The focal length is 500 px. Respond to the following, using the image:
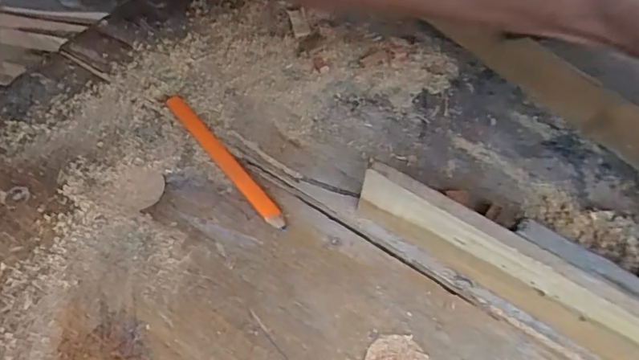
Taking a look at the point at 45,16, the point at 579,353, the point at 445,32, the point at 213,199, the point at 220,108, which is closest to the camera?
the point at 579,353

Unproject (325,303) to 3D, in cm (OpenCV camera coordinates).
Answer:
(0.3, 7.1, 28.7)

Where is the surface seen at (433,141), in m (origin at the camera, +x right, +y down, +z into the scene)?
(0.081, -0.028, 0.353)

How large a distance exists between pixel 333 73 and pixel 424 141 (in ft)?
0.301

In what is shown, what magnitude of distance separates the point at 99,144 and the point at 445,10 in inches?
9.93

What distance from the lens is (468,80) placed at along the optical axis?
38.3 cm

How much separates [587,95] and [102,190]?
36.3 cm

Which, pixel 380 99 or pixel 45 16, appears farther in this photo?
pixel 45 16

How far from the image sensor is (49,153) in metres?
0.347

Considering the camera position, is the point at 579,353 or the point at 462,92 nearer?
the point at 579,353

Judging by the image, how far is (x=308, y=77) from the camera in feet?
1.264

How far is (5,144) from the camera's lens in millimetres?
350

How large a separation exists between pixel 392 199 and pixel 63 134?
0.787 ft

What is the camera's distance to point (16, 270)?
299 millimetres

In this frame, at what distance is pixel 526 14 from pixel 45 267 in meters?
0.294

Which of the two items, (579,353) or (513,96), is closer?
(579,353)

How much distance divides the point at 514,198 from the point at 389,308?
0.374ft

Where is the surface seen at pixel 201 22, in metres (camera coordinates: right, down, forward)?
(-0.101, -0.135, 0.425)

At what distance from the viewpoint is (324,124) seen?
1.182 ft

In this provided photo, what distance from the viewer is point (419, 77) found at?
1.264ft

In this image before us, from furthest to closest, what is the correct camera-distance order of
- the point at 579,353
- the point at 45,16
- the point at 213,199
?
the point at 45,16, the point at 213,199, the point at 579,353

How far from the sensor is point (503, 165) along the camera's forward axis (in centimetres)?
34.0

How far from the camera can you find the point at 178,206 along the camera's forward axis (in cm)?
32.4
